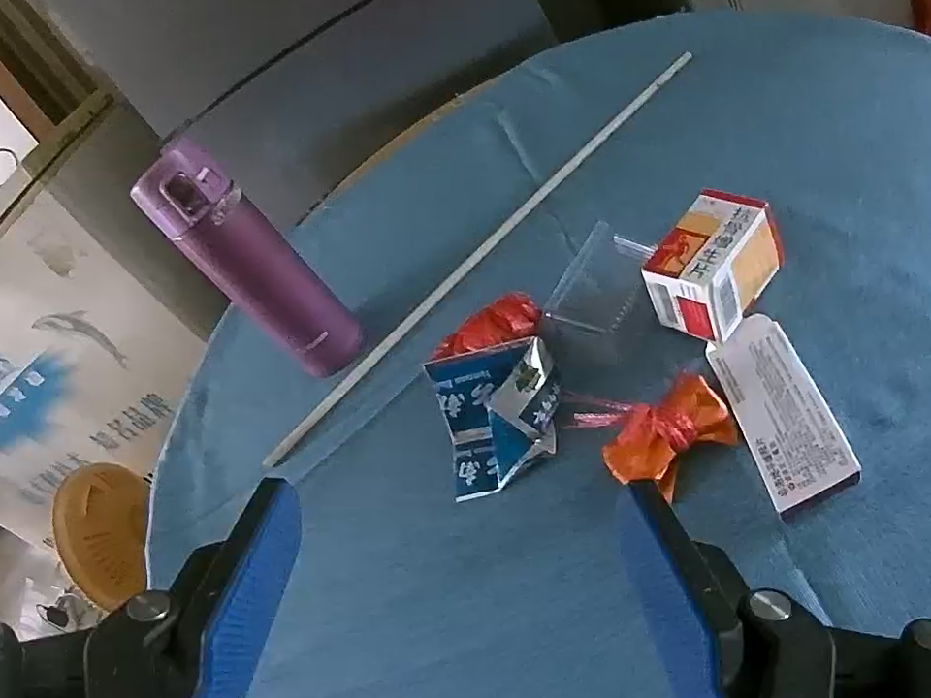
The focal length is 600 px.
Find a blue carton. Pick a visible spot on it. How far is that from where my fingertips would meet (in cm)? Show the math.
Where the fingertips would meet: pixel (456, 488), depth: about 13.1 cm
Blue carton: pixel (500, 394), depth: about 33.5 cm
Ahead = object depth - fingertip depth = 33.5 - 13.1 = 20.4 cm
Right of the fingertips: about 2.5 cm
Down from the fingertips: about 0.0 cm
Distance = sqrt(ahead^2 + right^2 + down^2) = sqrt(20.4^2 + 2.5^2 + 0.0^2) = 20.6 cm
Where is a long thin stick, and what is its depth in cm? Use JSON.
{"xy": [360, 371], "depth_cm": 46.1}
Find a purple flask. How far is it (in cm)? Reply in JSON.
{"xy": [188, 196], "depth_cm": 36.1}
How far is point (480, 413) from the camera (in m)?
0.351
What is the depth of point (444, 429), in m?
0.384
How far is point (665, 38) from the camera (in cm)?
58.5
